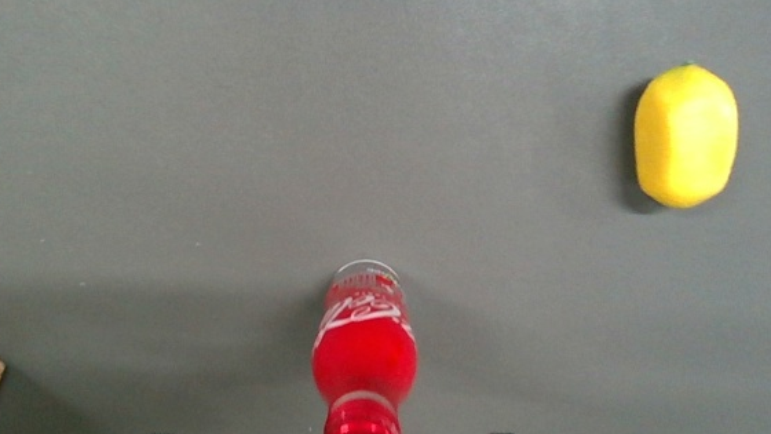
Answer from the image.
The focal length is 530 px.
Judging from the image, the lemon is about 8.1 cm long.
The picture puts the bottle at a depth of 21.8 cm.
From where the picture was taken, the lemon is about 29.4 cm away.
